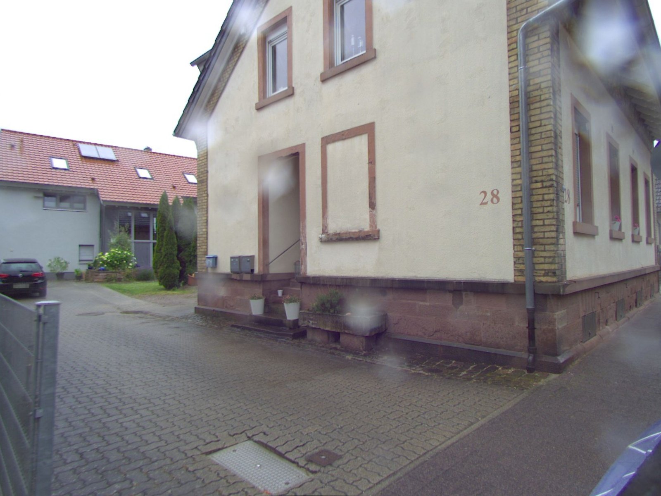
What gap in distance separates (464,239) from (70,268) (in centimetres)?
2682

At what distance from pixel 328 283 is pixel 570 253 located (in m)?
4.10

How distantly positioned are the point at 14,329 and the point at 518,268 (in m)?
9.19

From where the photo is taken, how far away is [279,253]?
32.9 feet

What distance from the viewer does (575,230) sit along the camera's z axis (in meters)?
6.21

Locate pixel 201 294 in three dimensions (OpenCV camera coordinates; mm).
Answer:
(-3663, 1258, 11503)

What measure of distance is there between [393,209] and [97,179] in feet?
86.1

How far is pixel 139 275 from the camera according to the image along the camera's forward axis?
2285cm

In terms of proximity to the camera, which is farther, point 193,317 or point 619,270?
point 193,317

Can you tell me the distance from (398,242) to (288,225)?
3.91 m

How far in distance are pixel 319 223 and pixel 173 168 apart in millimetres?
28211

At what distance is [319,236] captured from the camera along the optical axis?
27.4 feet

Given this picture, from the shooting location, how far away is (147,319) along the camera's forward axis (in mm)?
10680

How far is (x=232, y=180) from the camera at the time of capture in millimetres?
10548

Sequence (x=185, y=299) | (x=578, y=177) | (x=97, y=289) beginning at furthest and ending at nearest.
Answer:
(x=97, y=289), (x=185, y=299), (x=578, y=177)

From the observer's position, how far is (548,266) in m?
5.49

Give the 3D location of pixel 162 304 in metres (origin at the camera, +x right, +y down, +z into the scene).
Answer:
(-5.74, 1.85, 13.76)

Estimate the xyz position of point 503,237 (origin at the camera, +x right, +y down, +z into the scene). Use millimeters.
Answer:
(2449, -148, 5928)

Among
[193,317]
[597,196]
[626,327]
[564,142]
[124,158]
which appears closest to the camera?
[564,142]

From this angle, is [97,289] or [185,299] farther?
[97,289]

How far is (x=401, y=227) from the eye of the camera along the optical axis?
23.1 ft

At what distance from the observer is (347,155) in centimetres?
791
